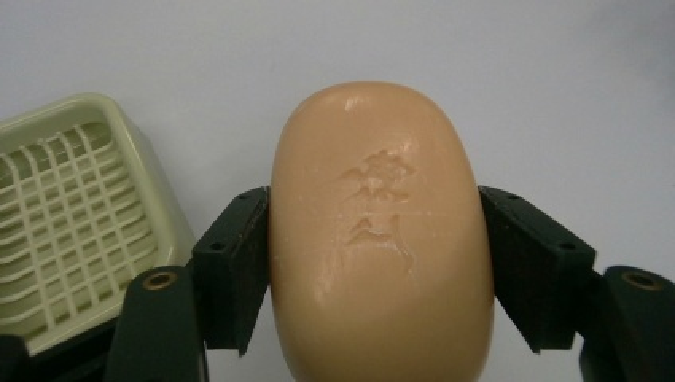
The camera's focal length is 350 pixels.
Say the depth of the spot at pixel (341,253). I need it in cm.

Approximately 7.7 cm.

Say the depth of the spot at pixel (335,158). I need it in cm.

Roughly 8.6 cm from the viewpoint.

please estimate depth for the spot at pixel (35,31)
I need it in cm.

Approximately 24.8 cm.

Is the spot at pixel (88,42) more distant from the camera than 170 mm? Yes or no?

yes

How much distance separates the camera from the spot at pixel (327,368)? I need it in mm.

It's roughly 73 mm from the lens.

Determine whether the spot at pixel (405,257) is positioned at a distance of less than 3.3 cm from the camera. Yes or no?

no

